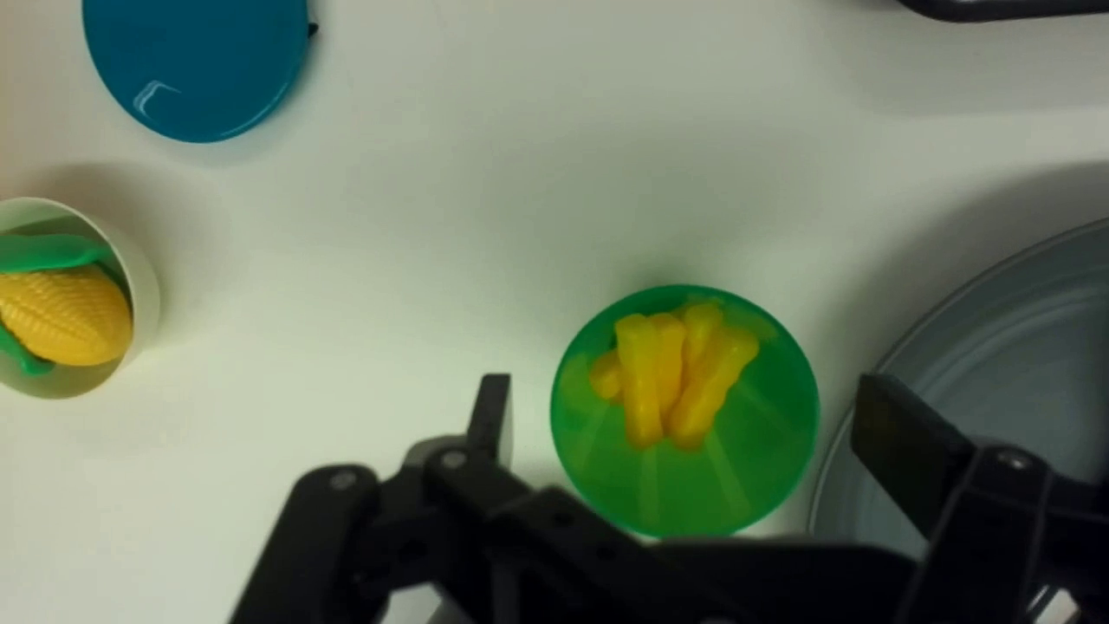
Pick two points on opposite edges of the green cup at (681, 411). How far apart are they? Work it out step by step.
Physical size ≈ 8.4 cm
Edge pixels: (549, 411), (820, 411)
Apparent size = 820 - 549 = 271 px
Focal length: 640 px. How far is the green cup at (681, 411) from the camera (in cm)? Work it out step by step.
Distance from the camera = focal length · physical size / apparent size = 640 · 8.4 / 271 = 19.8 cm
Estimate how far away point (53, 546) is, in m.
0.312
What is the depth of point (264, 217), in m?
0.272
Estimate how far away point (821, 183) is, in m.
0.244
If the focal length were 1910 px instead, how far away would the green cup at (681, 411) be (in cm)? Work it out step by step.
Distance from the camera = focal length · physical size / apparent size = 1910 · 8.4 / 271 = 59.2 cm
